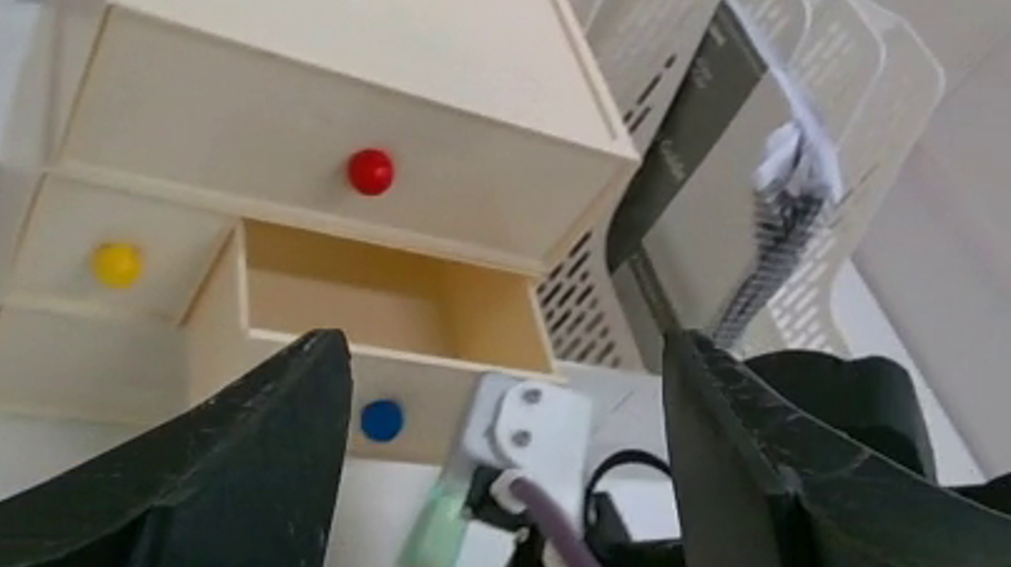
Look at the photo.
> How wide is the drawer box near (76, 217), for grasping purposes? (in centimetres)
Approx. 7.1cm.
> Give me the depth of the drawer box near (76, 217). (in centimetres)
Approx. 38.0cm.
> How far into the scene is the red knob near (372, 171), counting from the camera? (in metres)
Approx. 0.393m.
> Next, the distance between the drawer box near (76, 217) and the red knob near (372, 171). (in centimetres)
Approx. 11.6cm.
